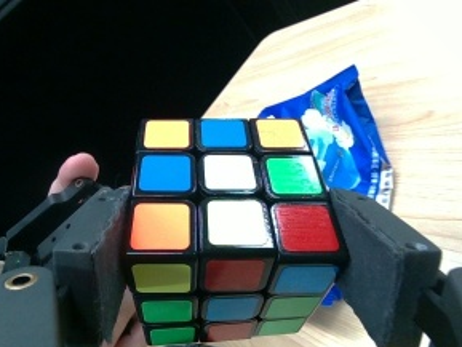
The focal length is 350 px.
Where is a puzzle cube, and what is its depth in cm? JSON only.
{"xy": [232, 232], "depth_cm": 8.4}
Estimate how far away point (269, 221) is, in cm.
8.8
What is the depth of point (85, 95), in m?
1.08
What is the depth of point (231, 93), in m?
0.59
